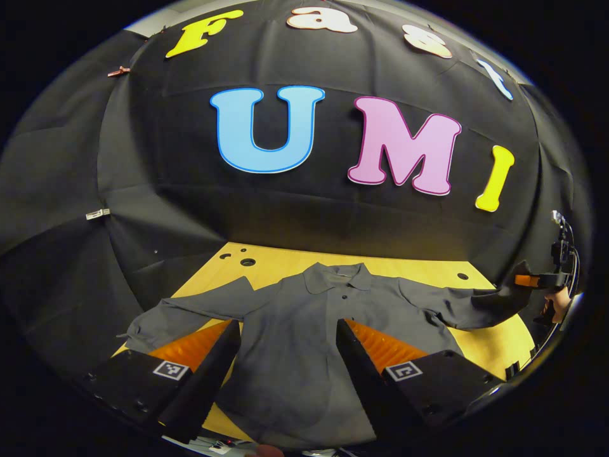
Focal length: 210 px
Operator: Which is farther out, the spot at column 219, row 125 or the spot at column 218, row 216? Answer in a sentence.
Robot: The spot at column 218, row 216 is further away.
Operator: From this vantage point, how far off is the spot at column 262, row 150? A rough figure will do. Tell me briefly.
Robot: Close to 55 centimeters.
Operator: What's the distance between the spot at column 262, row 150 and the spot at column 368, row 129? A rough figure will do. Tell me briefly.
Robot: Somewhere around 31 centimeters.
